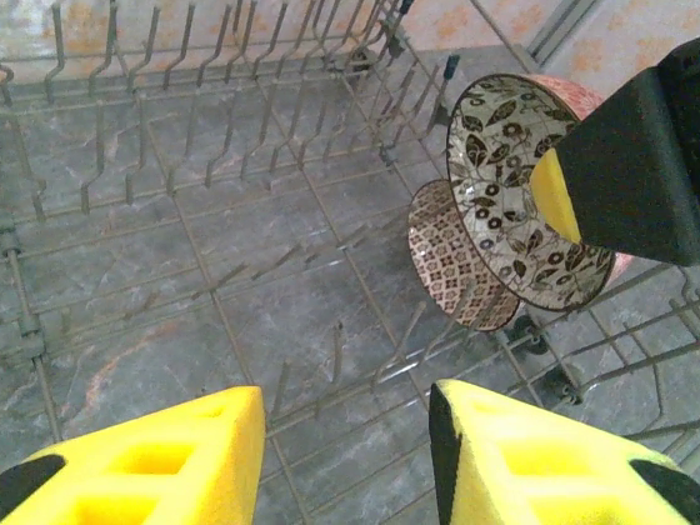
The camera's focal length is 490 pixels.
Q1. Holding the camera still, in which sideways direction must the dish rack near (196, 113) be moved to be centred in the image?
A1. right

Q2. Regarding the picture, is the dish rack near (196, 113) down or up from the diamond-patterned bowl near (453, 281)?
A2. up

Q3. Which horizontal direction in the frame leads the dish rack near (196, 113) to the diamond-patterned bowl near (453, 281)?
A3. right

